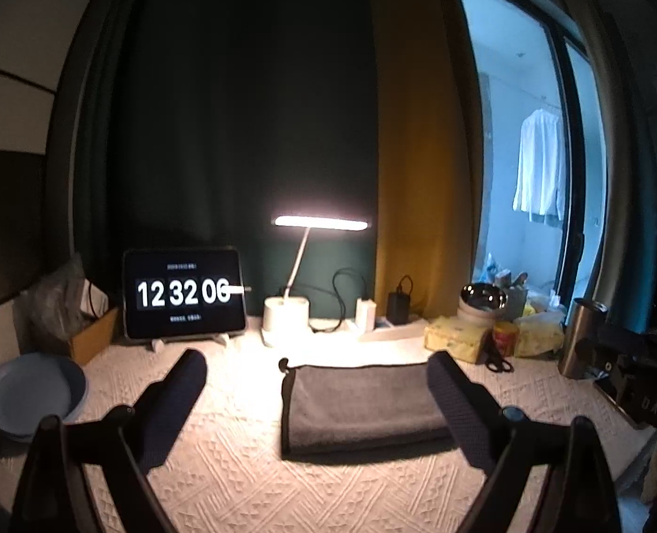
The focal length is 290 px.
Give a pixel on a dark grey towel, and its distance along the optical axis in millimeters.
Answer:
[363, 401], 376 millimeters

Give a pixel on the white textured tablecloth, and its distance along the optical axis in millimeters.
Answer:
(269, 497), 210 millimeters

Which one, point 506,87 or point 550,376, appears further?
point 506,87

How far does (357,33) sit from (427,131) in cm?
28.0

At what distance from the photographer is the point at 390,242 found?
0.64 meters

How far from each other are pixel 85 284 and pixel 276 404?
1.198 ft

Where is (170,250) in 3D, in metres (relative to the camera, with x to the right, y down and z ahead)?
(-0.318, -0.035, 0.515)

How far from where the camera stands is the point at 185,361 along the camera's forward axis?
8.9 centimetres

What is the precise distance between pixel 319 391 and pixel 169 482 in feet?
0.82

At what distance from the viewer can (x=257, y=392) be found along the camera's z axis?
38.4cm

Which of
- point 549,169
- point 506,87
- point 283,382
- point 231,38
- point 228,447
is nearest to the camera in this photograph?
point 228,447

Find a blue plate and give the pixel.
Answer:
(31, 394)

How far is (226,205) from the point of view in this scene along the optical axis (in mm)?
562

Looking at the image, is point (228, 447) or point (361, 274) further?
point (361, 274)

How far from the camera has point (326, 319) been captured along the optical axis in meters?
0.66

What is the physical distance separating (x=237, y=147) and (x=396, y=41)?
1.445 feet

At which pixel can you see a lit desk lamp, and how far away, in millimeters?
[288,314], 563 millimeters

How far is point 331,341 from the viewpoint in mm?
576

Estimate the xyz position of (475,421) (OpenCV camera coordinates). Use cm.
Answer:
(4.5, 4.6, 6.9)

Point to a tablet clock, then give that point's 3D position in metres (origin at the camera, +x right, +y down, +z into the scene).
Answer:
(183, 296), at (-0.282, 0.056, 0.504)

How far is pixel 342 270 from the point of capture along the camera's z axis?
627 mm

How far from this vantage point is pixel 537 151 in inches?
58.99
